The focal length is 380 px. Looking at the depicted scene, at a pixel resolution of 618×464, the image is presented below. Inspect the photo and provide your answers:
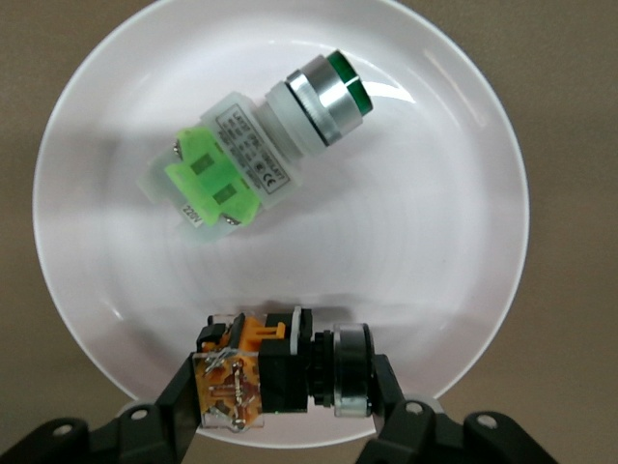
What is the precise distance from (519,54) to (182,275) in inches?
6.29

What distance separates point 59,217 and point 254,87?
8.9 cm

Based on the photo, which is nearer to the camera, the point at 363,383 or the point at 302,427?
the point at 363,383

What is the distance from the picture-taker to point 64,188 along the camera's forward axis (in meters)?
0.139

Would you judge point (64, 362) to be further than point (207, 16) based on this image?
Yes

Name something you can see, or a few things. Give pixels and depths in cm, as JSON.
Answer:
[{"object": "pink plate", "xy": [463, 250], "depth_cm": 15.6}, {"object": "orange switch", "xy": [276, 372], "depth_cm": 13.4}]

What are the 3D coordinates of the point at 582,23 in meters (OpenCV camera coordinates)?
(0.099, -0.076, 0.135)

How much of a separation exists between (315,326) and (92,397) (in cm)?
11.6

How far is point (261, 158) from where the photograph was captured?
0.391ft

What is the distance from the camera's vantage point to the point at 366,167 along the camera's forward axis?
14.9 cm

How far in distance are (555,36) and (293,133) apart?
0.344 ft

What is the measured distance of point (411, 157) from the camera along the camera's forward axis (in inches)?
5.79

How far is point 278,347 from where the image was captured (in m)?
0.136

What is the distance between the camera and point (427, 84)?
0.436 feet

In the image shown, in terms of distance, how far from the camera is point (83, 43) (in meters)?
0.136

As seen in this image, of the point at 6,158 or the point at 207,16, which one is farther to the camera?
the point at 6,158

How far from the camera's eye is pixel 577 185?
152 mm

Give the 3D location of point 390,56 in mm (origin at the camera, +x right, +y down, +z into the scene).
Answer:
(28, -62, 130)
